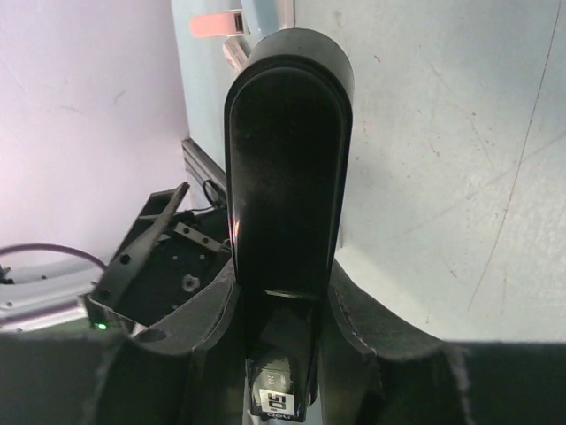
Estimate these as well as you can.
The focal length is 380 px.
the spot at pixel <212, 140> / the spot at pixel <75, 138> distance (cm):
31
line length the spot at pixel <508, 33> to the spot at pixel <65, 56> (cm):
75
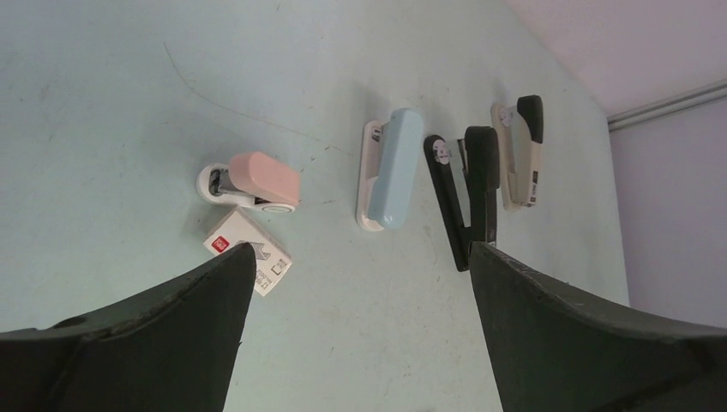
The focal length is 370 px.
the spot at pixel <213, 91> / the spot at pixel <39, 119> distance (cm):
10
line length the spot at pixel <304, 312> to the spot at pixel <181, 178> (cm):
13
